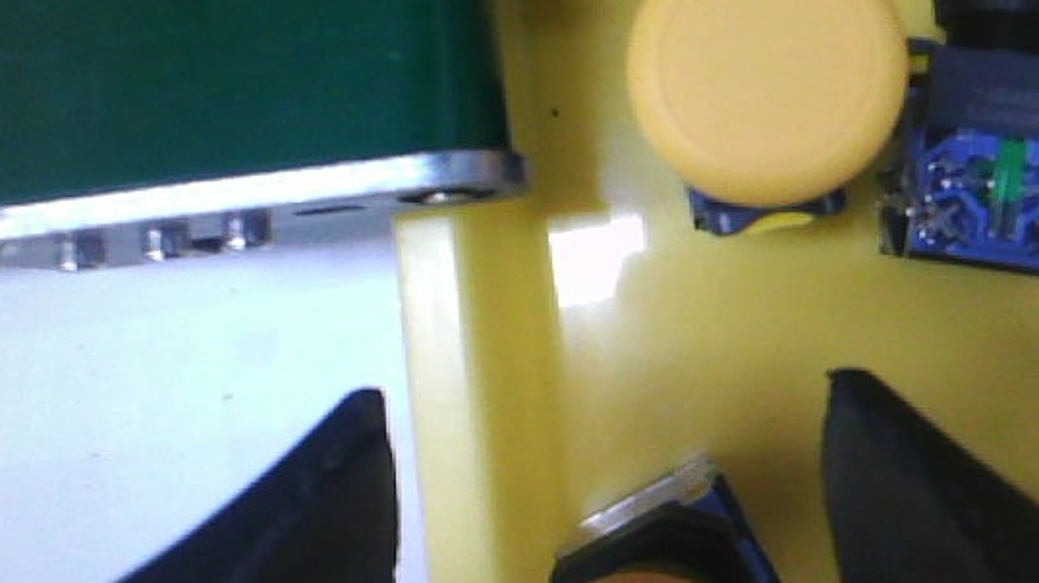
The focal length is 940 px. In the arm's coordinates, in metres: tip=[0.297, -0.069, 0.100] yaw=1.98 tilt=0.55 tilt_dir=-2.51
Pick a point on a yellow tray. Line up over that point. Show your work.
Yellow tray: at (595, 342)
Going straight down, the gripper lands at: (670, 414)
Offset right in the image ≈ -0.015 m
Offset up in the image ≈ 0.015 m
Image right, in the arm's axes = (cos(yaw), sin(yaw)) = (cos(1.98), sin(1.98)) = (-0.398, 0.917)
Image up, in the arm's axes = (-sin(yaw), cos(yaw)) = (-0.917, -0.398)
Move = offset right · image right + offset up · image up = -0.015 · (-0.398, 0.917) + 0.015 · (-0.917, -0.398) = (-0.008, -0.020) m
Goal = tip + move = (0.297, -0.069) + (-0.008, -0.020) = (0.289, -0.089) m
Length of the move = √((-0.008)² + (-0.020)²) = 0.022 m
Lined up before the move (within 0.02 m)? 0.022 ≥ 0.02, so no
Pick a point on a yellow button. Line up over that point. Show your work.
Yellow button: at (767, 53)
Going straight down, the gripper lands at: (670, 414)
Offset right in the image ≈ 0.022 m
Offset up in the image ≈ 0.050 m
Image right, in the arm's axes = (cos(yaw), sin(yaw)) = (cos(1.98), sin(1.98)) = (-0.398, 0.917)
Image up, in the arm's axes = (-sin(yaw), cos(yaw)) = (-0.917, -0.398)
Move = offset right · image right + offset up · image up = 0.022 · (-0.398, 0.917) + 0.050 · (-0.917, -0.398) = (-0.055, 0.000) m
Goal = tip + move = (0.297, -0.069) + (-0.055, 0.000) = (0.242, -0.069) m
Length of the move = √((-0.055)² + 0.000²) = 0.055 m
Lined up before the move (within 0.02 m)? 0.055 ≥ 0.02, so no
